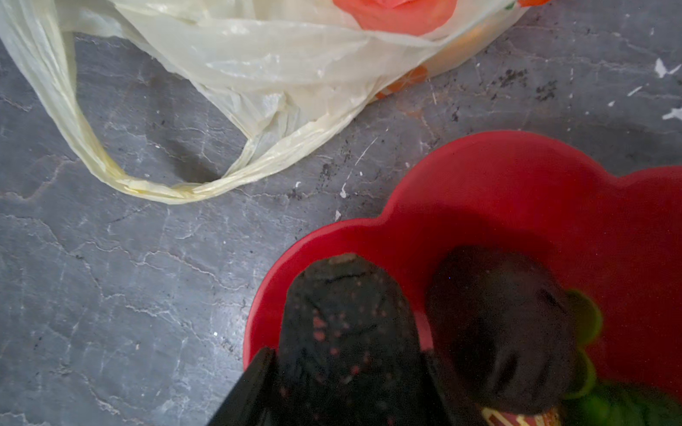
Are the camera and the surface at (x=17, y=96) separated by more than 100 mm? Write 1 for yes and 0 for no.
1
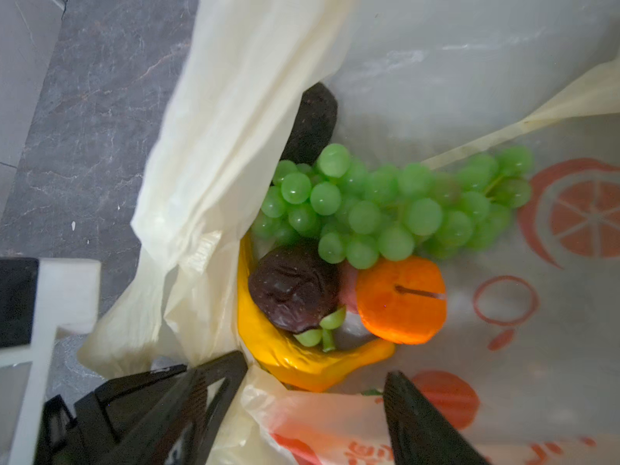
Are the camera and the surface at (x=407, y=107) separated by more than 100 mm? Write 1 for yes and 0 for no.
1
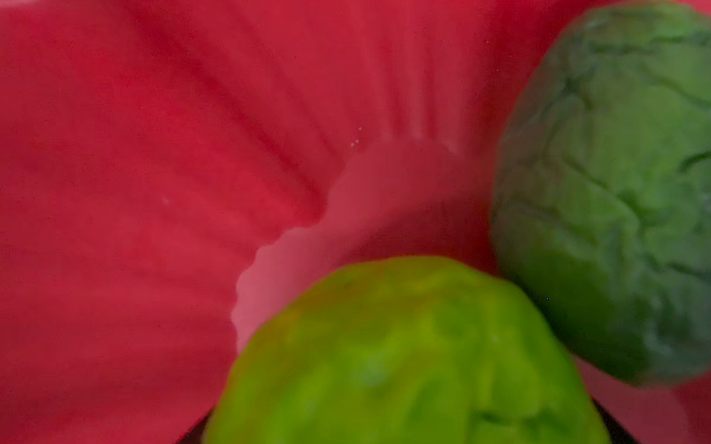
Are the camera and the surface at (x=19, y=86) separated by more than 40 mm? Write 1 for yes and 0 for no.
1
